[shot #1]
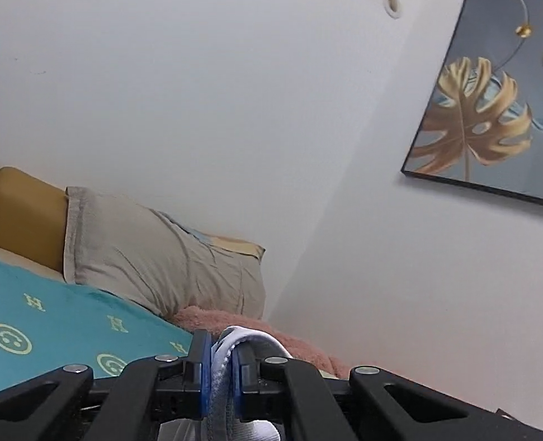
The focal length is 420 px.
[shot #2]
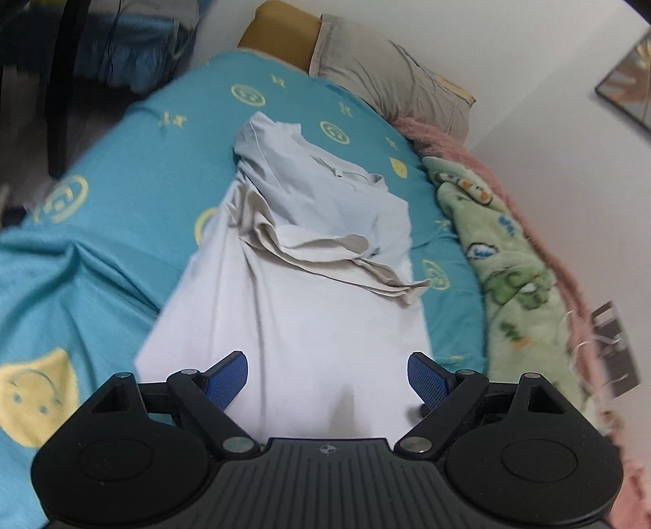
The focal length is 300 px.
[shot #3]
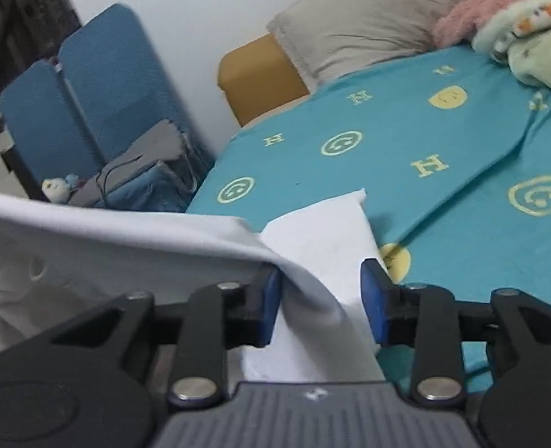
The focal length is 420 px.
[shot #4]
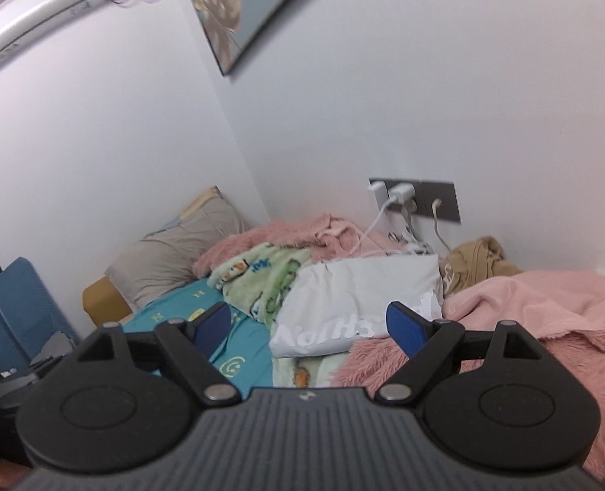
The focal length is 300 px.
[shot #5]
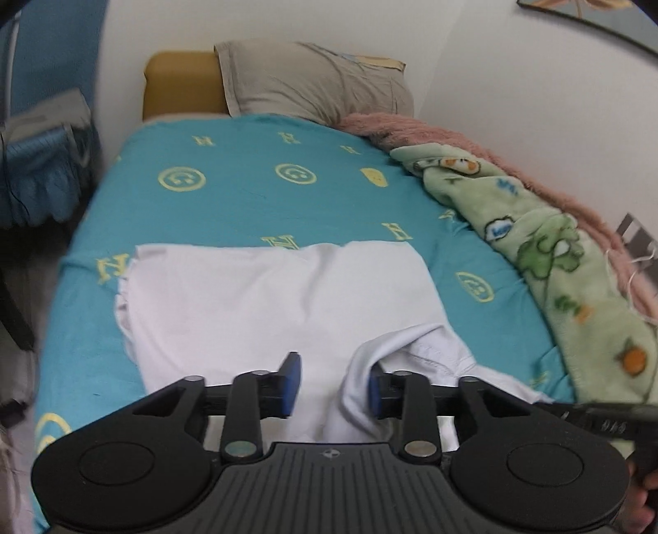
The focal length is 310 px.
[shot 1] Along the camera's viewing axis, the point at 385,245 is 136.8 cm out.
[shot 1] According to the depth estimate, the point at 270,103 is 146.6 cm from the camera.
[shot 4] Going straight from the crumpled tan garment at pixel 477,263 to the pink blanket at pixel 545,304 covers 19.3 cm.
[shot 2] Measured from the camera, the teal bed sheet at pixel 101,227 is 22.1 cm away.
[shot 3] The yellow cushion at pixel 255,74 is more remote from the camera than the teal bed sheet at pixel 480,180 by 68.7 cm.
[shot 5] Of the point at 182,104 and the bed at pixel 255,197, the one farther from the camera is the point at 182,104.
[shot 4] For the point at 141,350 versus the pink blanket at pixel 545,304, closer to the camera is the point at 141,350.
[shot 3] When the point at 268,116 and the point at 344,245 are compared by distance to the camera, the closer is the point at 344,245.
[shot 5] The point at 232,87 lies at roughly 69.0 cm from the camera.
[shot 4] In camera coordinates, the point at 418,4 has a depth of 34.6 cm.
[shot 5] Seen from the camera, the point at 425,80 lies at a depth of 107.5 cm.
